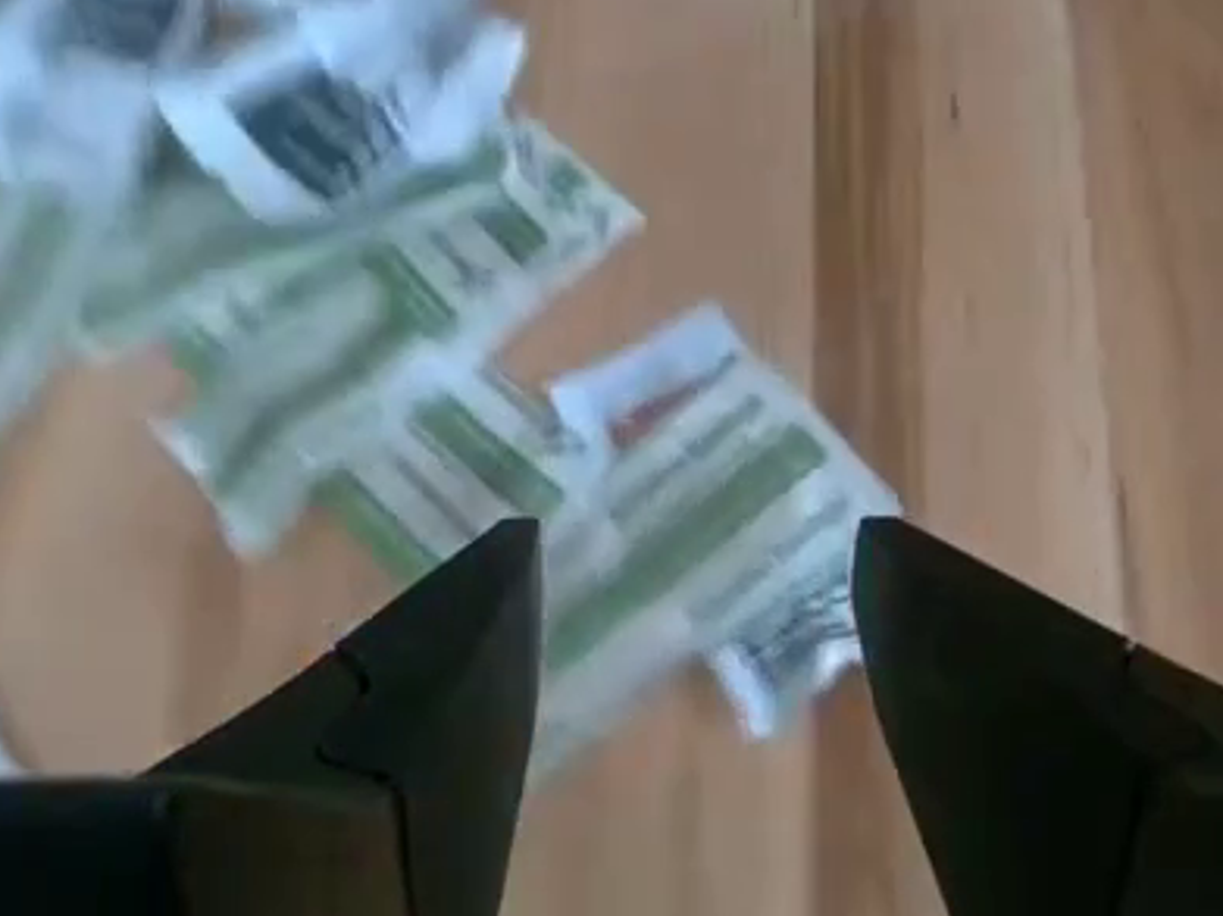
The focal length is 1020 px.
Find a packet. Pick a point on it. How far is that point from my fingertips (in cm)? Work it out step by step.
Where the fingertips would meet: at (715, 554), depth: about 10.9 cm
Packet: at (301, 354), depth: about 17.1 cm
Ahead = object depth - fingertip depth = 17.1 - 10.9 = 6.2 cm
Right of the fingertips: about -6.4 cm
Down from the fingertips: about -2.3 cm
Straight-line distance = sqrt(ahead^2 + right^2 + down^2) = sqrt(6.2^2 + (-6.4)^2 + (-2.3)^2) = 9.2 cm
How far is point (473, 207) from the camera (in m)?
0.173
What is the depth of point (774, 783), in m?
0.141
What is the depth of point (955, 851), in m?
0.082
